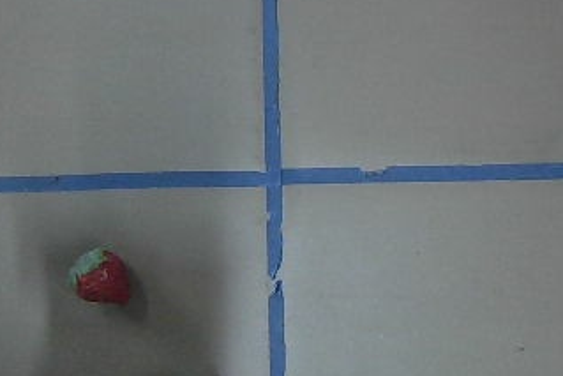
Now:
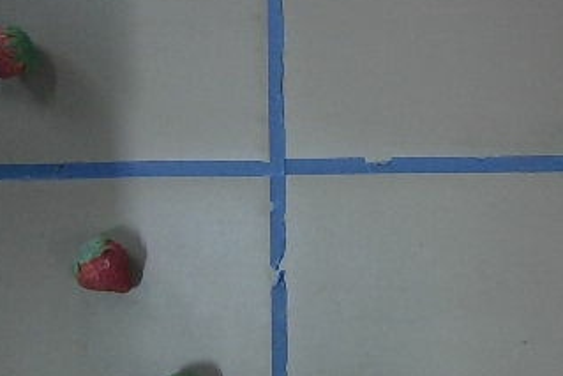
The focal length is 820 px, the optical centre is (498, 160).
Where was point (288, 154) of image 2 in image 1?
[284, 164]
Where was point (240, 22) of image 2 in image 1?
[236, 33]
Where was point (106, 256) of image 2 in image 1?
[104, 268]
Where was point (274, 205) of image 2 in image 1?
[270, 215]
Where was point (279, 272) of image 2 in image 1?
[276, 282]
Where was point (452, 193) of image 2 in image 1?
[448, 201]
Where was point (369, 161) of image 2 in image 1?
[365, 171]
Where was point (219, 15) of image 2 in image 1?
[214, 26]
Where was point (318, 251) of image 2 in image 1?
[315, 260]
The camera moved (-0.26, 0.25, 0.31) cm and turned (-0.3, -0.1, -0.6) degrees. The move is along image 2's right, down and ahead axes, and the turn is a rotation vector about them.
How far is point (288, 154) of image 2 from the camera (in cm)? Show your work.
Same point in image 1: (284, 164)
Lens distortion: small
Without the rotation = (284, 164) rotated by (0.3, 0.1, 0.6) degrees = (286, 157)
Parallax in y = 157 - 154 = 3 px, too small to triangulate
Depth ≈ 50.5 cm
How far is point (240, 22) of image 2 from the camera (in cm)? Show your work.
Same point in image 1: (236, 33)
Lens distortion: small
Without the rotation = (236, 33) rotated by (0.3, 0.1, 0.6) degrees = (239, 26)
Parallax in y = 26 - 22 = 4 px, too small to triangulate
Depth ≈ 50.7 cm
